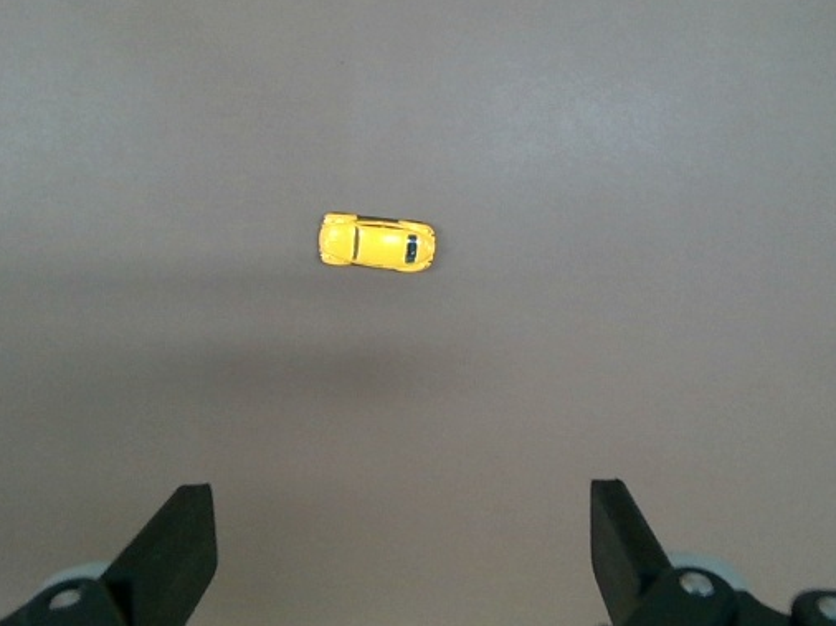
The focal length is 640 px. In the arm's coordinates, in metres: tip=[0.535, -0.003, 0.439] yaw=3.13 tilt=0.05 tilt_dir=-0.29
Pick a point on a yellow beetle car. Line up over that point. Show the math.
Yellow beetle car: pixel (382, 243)
Where the gripper would land: (451, 273)
Gap right in the image ≈ -0.059 m
Gap up in the image ≈ 0.032 m
Image right, in the arm's axes = (cos(yaw), sin(yaw)) = (cos(3.13), sin(3.13)) = (-1.000, 0.012)
Image up, in the arm's axes = (-sin(yaw), cos(yaw)) = (-0.012, -1.000)
Move = gap right × image right + gap up × image up = -0.059 × (-1.000, 0.012) + 0.032 × (-0.012, -1.000) = (0.059, -0.033) m
New position = tip + move = (0.535, -0.003) + (0.059, -0.033) = (0.594, -0.036) m
Distance to move = √(0.059² + (-0.033)²) = 0.068 m
Lined up to begin with (within 0.02 m)? 0.068 ≥ 0.02, so no
